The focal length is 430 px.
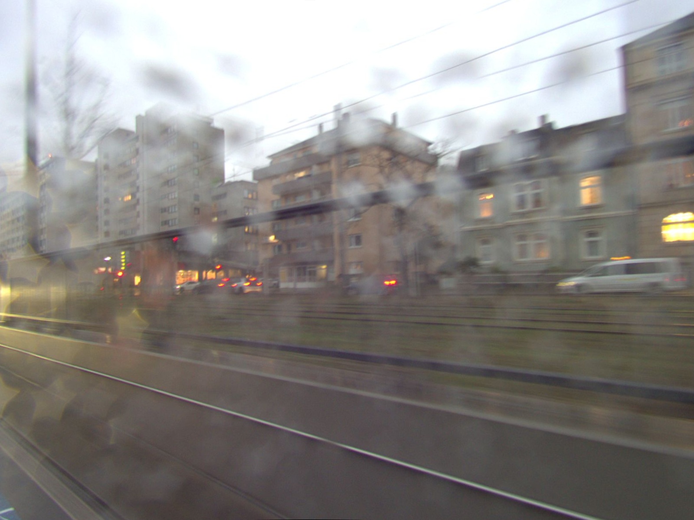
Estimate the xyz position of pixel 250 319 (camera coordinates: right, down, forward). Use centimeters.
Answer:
(-243, 145, 1077)

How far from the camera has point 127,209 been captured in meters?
63.6

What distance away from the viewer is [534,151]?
6.18 feet

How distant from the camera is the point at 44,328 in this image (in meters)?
8.30

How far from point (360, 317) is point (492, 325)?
130 inches

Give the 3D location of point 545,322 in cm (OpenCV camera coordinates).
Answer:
(368, 113, 839)

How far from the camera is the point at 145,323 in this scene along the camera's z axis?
9.92m

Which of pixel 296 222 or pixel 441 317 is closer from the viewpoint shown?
pixel 441 317

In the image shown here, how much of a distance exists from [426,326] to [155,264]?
6720cm

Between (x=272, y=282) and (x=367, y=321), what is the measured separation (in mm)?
53170

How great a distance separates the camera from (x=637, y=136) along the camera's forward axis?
5.36 ft

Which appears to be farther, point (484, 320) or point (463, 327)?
point (484, 320)

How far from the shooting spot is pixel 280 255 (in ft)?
168

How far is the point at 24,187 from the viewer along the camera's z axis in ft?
36.8

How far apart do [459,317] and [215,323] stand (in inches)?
218

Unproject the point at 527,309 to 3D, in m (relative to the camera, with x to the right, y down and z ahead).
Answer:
(4.49, 1.21, 11.25)

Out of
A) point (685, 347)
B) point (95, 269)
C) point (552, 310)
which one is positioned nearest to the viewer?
point (685, 347)

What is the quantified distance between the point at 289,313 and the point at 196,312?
130 inches

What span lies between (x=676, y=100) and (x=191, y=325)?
29.8 feet

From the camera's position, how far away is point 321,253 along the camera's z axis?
154ft

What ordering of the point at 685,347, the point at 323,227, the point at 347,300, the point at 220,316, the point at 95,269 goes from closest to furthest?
the point at 685,347 < the point at 220,316 < the point at 347,300 < the point at 323,227 < the point at 95,269

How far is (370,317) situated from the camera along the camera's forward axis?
1019 centimetres
